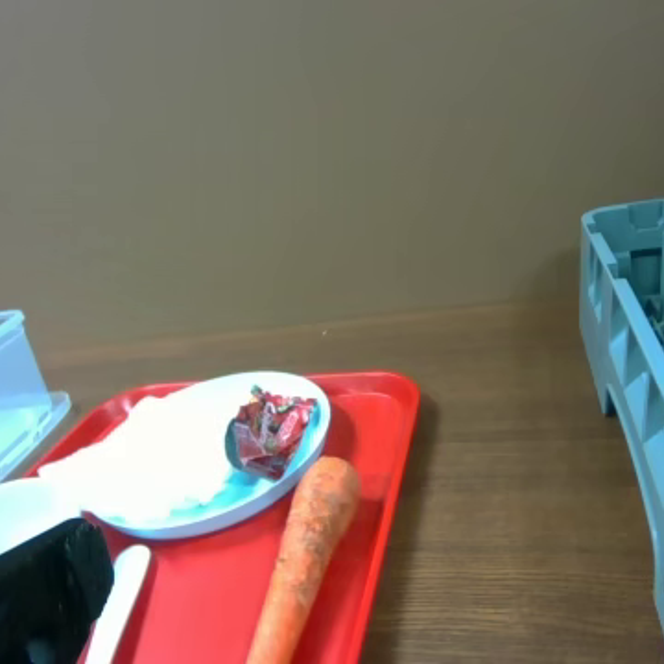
Suppose two grippers wait at opposite side edges of the image. Which one, left or right, has the shorter reach to the white spoon @ (x=130, y=565)? left
If only the right half of the picture were blacked out, would the red tray @ (x=196, y=615) be mostly blacked out too? no
